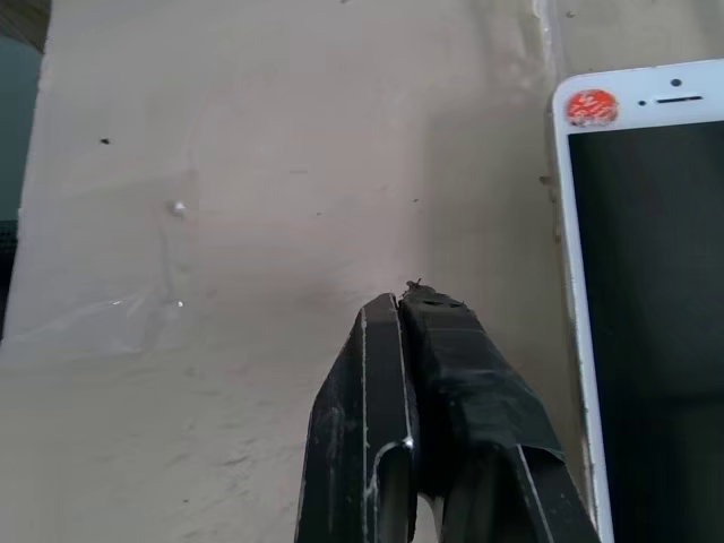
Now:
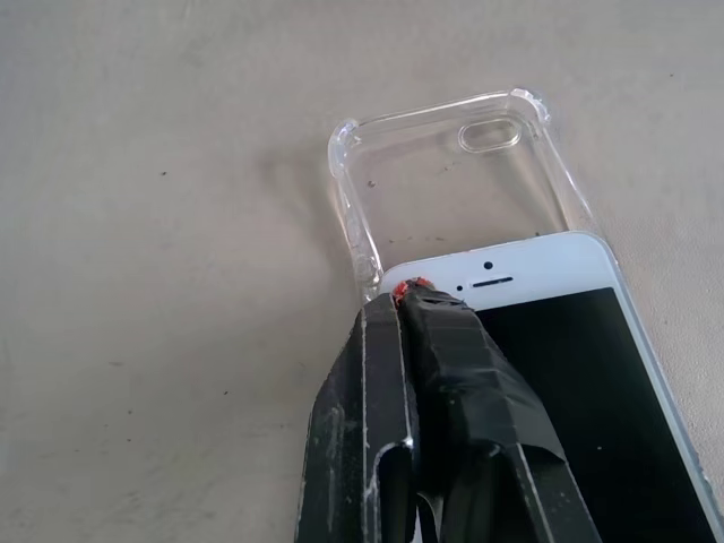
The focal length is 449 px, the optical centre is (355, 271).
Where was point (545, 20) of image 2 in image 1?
out of view
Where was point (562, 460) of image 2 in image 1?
on the gripper
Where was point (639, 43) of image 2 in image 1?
out of view
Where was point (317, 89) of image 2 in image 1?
out of view
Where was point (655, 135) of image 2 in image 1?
out of view
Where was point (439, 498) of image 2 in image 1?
on the gripper
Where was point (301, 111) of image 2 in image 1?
out of view
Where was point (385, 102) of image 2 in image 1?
out of view
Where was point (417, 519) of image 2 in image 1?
on the gripper
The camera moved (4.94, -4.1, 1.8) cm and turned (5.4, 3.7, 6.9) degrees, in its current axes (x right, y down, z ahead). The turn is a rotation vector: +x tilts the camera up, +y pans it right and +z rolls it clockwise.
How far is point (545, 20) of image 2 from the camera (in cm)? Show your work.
Match in image 1: out of view, so can't triangulate
Depth ≈ 13.3 cm
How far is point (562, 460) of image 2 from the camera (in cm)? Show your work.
Match in image 1: it moves with the camera, so can't triangulate
Depth ≈ 5.5 cm
